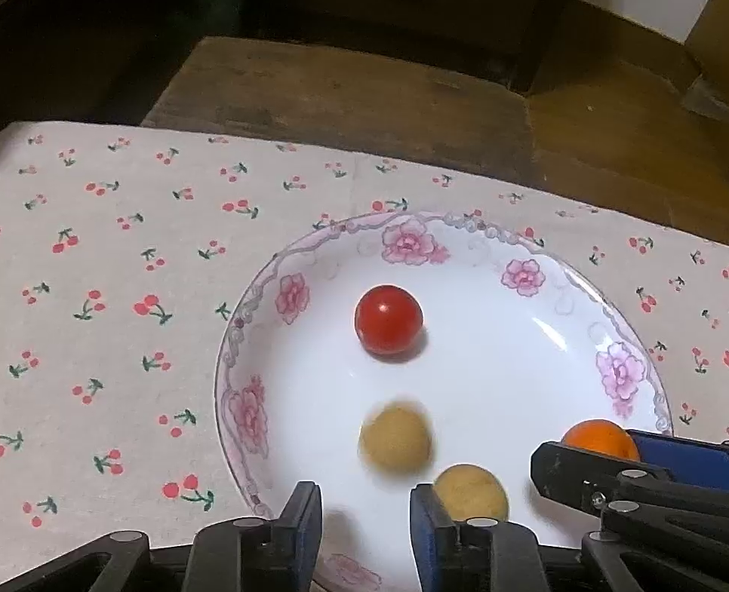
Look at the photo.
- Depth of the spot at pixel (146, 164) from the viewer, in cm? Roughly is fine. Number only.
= 30
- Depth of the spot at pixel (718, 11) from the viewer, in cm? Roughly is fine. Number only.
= 103
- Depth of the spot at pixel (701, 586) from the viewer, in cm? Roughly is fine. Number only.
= 7
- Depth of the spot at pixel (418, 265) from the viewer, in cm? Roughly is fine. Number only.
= 27
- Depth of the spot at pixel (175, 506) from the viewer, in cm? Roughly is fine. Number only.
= 19
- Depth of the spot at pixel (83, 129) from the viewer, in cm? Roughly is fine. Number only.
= 32
